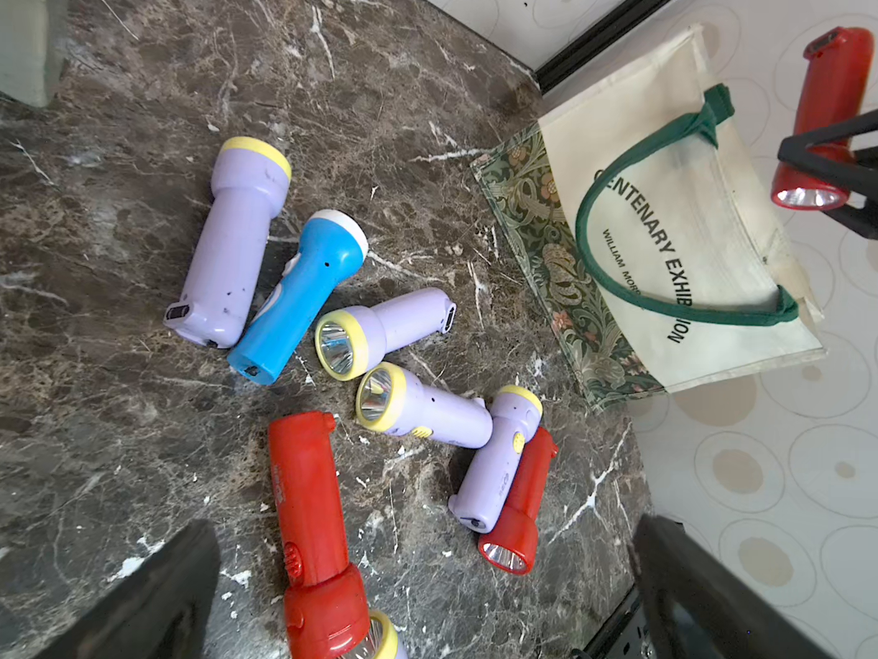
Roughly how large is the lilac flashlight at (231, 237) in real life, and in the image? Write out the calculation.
Real size ≈ 12.1 cm
Endpoints: (197, 343), (263, 142)
Size in the image = √((263 − 197)² + (343 − 142)²) = 212 px
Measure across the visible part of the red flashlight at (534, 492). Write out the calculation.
Real size ≈ 11.5 cm
Endpoints: (499, 567), (557, 447)
Size in the image = √((557 − 499)² + (567 − 447)²) = 133 px
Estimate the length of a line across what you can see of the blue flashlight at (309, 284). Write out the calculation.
Real size ≈ 11.7 cm
Endpoints: (253, 380), (350, 217)
Size in the image = √((350 − 253)² + (380 − 217)²) = 190 px
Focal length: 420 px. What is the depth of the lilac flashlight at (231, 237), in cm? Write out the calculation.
Distance from the camera = focal length × real size ÷ size in the image = 420 × 12.1 ÷ 212 = 24.0 cm
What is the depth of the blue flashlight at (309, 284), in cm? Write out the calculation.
Distance from the camera = focal length × real size ÷ size in the image = 420 × 11.7 ÷ 190 = 25.9 cm
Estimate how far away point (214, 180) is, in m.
0.258
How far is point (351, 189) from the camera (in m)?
0.363
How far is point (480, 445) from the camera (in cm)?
35.4
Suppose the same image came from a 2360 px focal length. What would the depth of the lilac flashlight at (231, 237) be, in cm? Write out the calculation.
Distance from the camera = focal length × real size ÷ size in the image = 2360 × 12.1 ÷ 212 = 134.7 cm
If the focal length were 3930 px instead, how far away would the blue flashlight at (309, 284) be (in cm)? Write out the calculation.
Distance from the camera = focal length × real size ÷ size in the image = 3930 × 11.7 ÷ 190 = 242.0 cm
